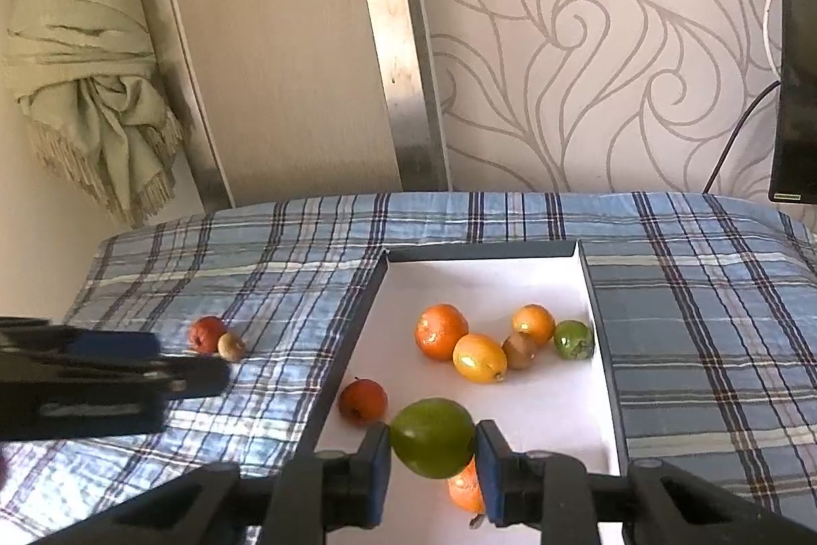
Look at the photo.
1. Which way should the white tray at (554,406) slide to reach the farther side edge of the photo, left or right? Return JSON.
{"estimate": "left"}
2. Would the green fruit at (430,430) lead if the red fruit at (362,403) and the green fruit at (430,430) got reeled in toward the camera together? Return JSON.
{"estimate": "yes"}
